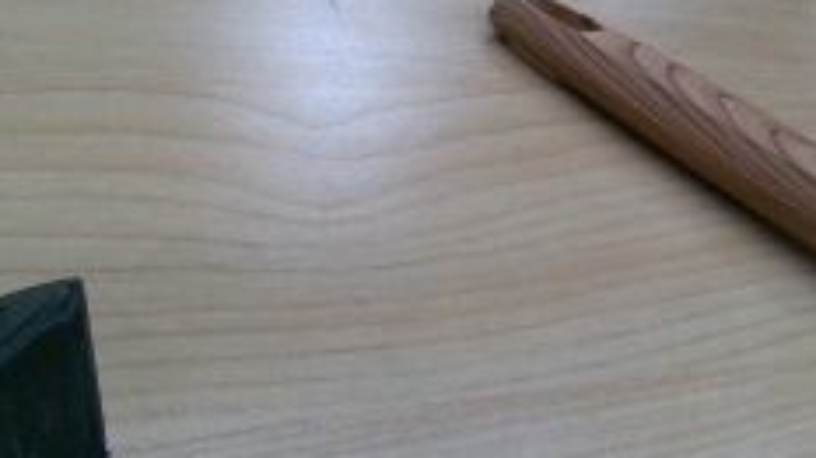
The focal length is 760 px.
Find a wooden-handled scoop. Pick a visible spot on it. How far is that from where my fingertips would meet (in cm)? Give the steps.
Where the fingertips would meet: pixel (464, 307), depth ≈ 11.2 cm
Wooden-handled scoop: pixel (765, 162), depth ≈ 17.3 cm
Ahead = object depth − fingertip depth = 17.3 − 11.2 = 6.1 cm
Right of the fingertips ≈ 7.4 cm
Down from the fingertips ≈ -3.2 cm
Straight-line distance = √(ahead² + right² + down²) = √(6.1² + 7.4² + (-3.2)²) = 10.1 cm
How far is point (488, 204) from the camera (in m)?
0.17
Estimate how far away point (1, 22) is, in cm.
17.1
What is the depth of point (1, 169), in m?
0.15
